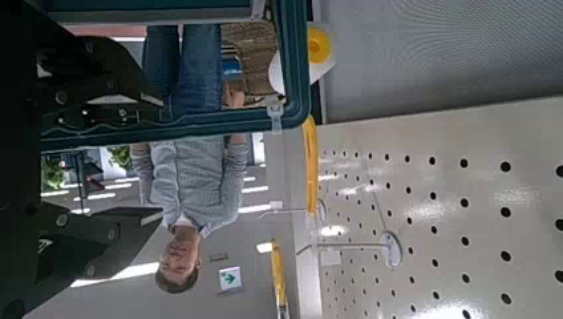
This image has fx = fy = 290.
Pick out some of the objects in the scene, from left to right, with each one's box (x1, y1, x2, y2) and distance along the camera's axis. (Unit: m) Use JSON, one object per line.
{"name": "teal plastic basket", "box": [41, 0, 311, 152], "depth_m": 0.136}
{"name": "green exit sign", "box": [219, 267, 243, 292], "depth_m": 3.125}
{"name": "white and yellow roll", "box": [268, 23, 336, 94], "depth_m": 0.213}
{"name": "yellow plastic strip", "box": [271, 239, 287, 307], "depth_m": 0.428}
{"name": "yellow plastic strip", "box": [303, 116, 319, 218], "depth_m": 0.258}

